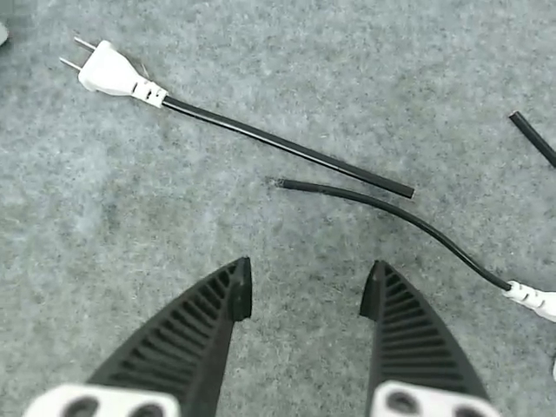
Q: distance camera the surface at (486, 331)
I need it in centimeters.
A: 18.0 centimeters.
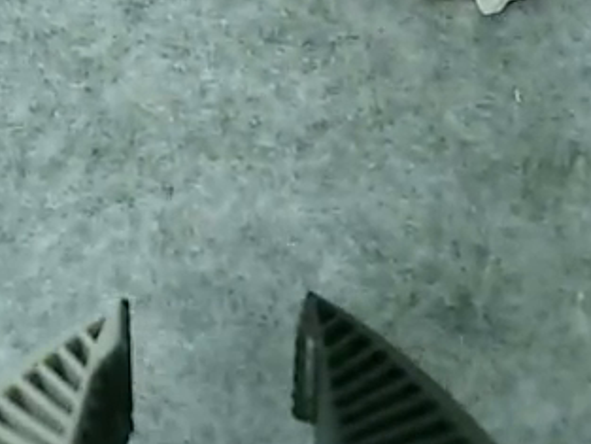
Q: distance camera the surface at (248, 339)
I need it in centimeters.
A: 15.3 centimeters.
